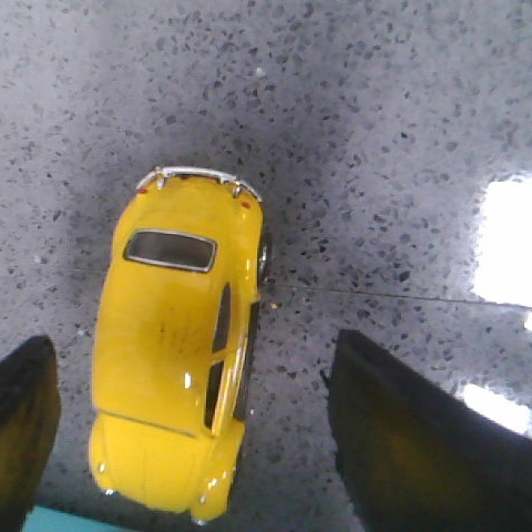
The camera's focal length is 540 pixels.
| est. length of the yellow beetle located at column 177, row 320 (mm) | 101 |
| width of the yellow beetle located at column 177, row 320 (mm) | 45 |
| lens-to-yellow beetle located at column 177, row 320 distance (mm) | 141 |
